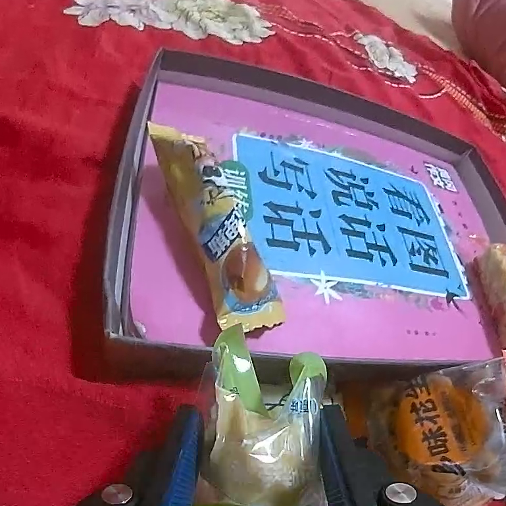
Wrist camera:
(1) Looking at the long yellow snack bar seen at (244,290), how wide is it in centimeters? Digits only.
Solution: 2.8
(2) Camera-to-long yellow snack bar seen at (244,290) range in centimeters? Digits only.
Solution: 17.5
